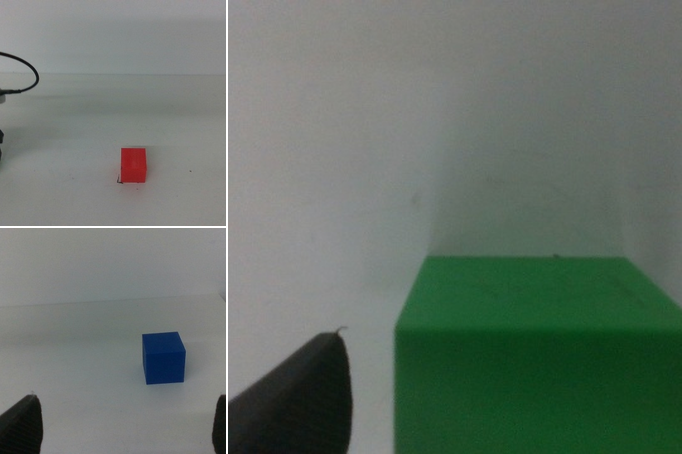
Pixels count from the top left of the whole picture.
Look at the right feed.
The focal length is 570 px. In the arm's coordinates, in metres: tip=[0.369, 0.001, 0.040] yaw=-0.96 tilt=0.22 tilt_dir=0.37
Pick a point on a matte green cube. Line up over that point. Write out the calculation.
Matte green cube: at (543, 353)
Spot straight below the gripper: (526, 367)
Error right in the image ≈ 0.002 m
Error up in the image ≈ 0.011 m
Image right, in the arm's axes = (cos(yaw), sin(yaw)) = (cos(-0.96), sin(-0.96)) = (0.574, -0.819)
Image up, in the arm's axes = (-sin(yaw), cos(yaw)) = (0.819, 0.574)
Move = error right * image right + error up * image up = 0.002 * (0.574, -0.819) + 0.011 * (0.819, 0.574) = (0.010, 0.005) m
New position = tip + move = (0.369, 0.001) + (0.010, 0.005) = (0.379, 0.006) m
Distance to move = sqrt(0.010^2 + 0.005^2) = 0.011 m
Lined up already (within 0.02 m)? 0.011 < 0.02, so yes
